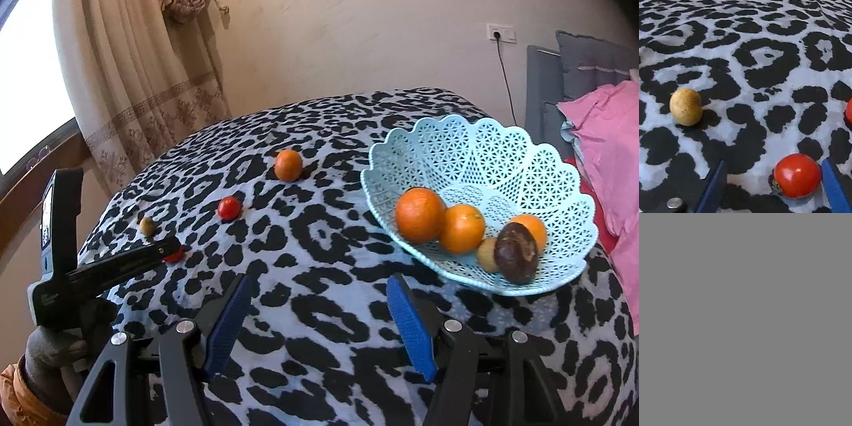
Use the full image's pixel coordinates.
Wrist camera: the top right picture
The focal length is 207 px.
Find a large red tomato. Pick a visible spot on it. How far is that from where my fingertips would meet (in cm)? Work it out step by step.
Where the fingertips would meet: at (773, 163), depth ≈ 13.1 cm
Large red tomato: at (798, 175), depth ≈ 11.3 cm
Ahead = object depth − fingertip depth = 11.3 − 13.1 = -1.8 cm
Right of the fingertips ≈ 1.4 cm
Down from the fingertips ≈ 0.3 cm
Distance = √(ahead² + right² + down²) = √((-1.8)² + 1.4² + 0.3²) = 2.3 cm
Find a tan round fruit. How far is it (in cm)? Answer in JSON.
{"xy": [685, 106], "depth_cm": 13.5}
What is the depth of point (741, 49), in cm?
21.4
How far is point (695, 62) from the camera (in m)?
0.19
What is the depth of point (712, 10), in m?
0.27
